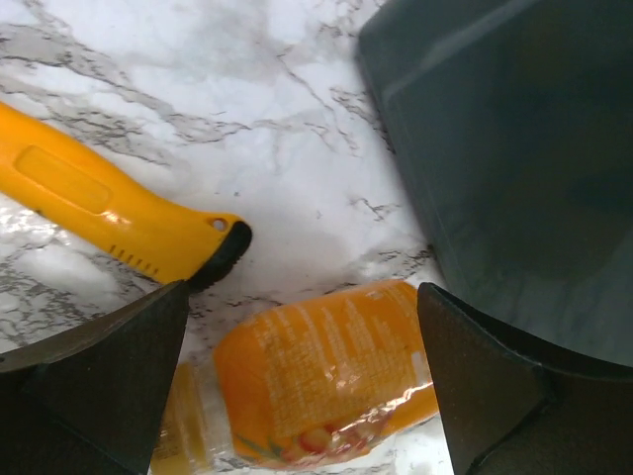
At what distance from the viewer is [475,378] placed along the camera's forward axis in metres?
0.094

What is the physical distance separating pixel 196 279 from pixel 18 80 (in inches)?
3.95

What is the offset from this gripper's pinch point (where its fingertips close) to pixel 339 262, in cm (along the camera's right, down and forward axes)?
(1.7, -0.8, 5.9)

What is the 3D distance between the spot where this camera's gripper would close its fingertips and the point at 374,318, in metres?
0.031

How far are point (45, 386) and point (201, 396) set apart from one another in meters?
0.075

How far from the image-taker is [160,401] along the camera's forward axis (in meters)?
0.123

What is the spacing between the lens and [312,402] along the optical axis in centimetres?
13.5

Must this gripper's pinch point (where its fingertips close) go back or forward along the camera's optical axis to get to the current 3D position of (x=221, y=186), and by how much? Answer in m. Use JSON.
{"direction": "forward", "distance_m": 0.031}

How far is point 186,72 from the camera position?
172 mm

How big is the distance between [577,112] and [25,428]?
0.158 meters

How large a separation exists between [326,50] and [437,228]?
0.365 ft

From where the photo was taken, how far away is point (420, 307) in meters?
0.144

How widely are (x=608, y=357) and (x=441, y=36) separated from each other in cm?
14.4

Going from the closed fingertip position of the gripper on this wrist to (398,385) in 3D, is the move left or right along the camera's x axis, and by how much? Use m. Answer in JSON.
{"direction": "right", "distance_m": 0.036}

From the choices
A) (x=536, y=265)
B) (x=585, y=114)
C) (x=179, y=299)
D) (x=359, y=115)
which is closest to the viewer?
(x=585, y=114)

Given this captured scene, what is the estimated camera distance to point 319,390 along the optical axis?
5.38 inches

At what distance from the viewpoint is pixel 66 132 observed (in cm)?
15.2

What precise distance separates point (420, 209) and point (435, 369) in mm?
110

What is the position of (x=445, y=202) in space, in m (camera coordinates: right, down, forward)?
(0.063, -0.020, 0.194)

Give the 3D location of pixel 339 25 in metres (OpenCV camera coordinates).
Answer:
(0.011, -0.116, 0.206)

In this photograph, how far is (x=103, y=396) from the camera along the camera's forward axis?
0.091 m

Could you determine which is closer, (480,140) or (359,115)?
(480,140)

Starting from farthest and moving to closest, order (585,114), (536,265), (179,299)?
(536,265), (179,299), (585,114)

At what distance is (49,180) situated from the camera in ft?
0.446

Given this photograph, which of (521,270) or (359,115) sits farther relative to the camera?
(359,115)

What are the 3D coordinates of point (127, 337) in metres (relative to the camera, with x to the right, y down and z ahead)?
(-0.051, 0.025, 0.101)

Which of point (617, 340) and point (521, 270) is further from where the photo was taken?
point (521, 270)
